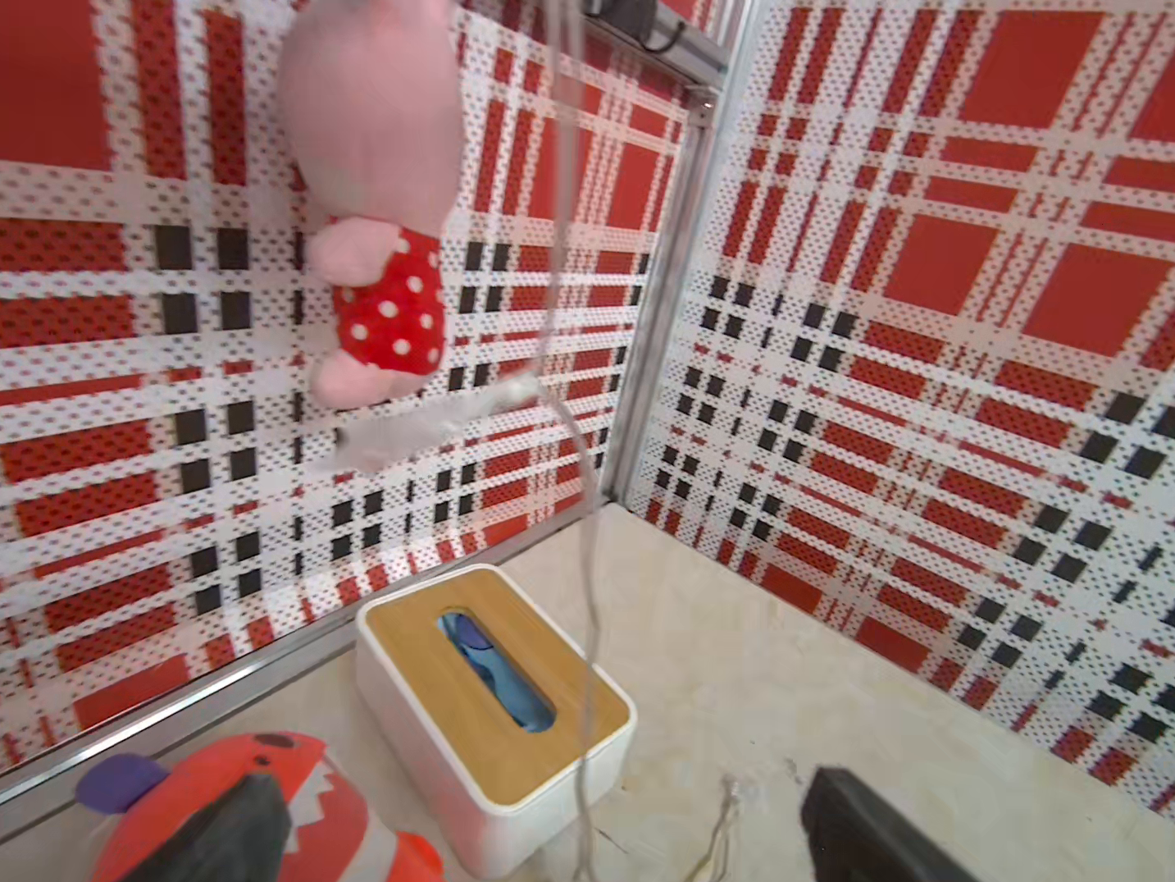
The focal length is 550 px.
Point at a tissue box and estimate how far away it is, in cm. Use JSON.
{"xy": [428, 649], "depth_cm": 37.8}
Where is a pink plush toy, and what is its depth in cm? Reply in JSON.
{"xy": [376, 171], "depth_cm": 25.2}
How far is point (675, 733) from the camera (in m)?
0.43
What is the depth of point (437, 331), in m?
0.32
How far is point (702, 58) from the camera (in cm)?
50.9
